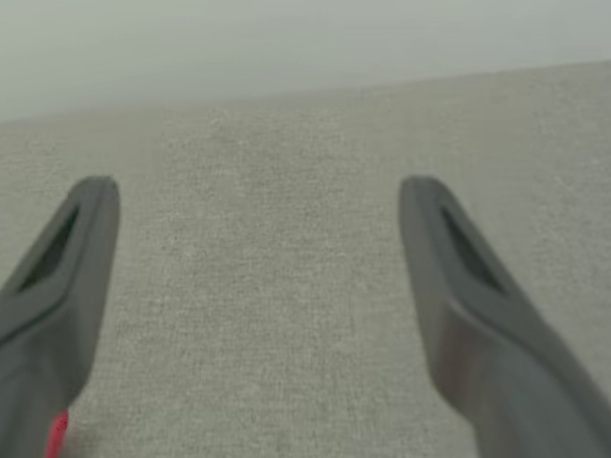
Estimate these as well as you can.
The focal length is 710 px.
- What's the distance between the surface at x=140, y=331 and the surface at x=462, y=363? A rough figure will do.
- Roughly 0.26 metres
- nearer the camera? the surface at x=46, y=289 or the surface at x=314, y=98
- The surface at x=46, y=289
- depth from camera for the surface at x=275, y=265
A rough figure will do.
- Roughly 0.35 metres
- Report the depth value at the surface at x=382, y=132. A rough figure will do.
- Roughly 0.44 metres
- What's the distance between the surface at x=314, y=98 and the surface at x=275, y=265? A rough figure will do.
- Roughly 0.18 metres
